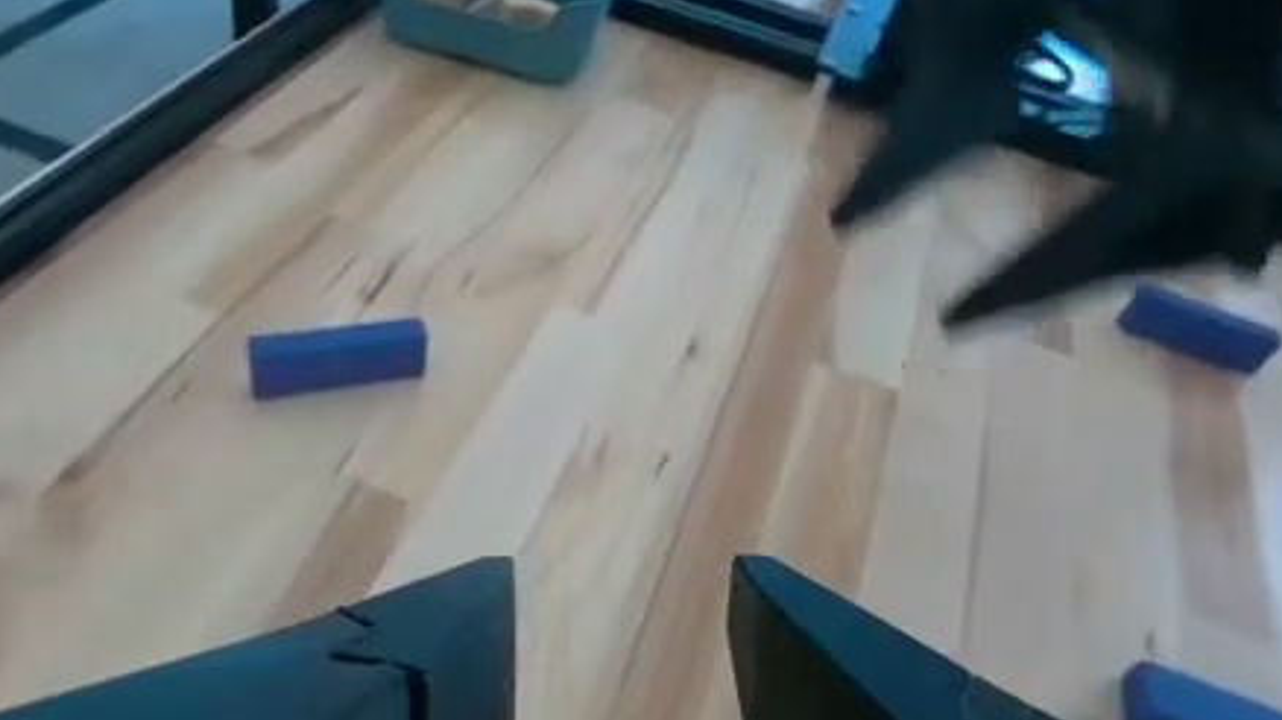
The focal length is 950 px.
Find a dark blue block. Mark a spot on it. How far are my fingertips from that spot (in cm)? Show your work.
Where the fingertips would meet: pixel (624, 603), depth ≈ 11.0 cm
Dark blue block: pixel (1166, 320), depth ≈ 52.7 cm
Ahead = object depth - fingertip depth = 52.7 - 11.0 = 41.7 cm
Right of the fingertips ≈ 34.3 cm
Down from the fingertips ≈ -8.5 cm
Distance = √(ahead² + right² + down²) = √(41.7² + 34.3² + (-8.5)²) = 54.7 cm
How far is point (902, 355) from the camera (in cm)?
49.3
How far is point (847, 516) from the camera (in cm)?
41.3
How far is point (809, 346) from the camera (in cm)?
48.6
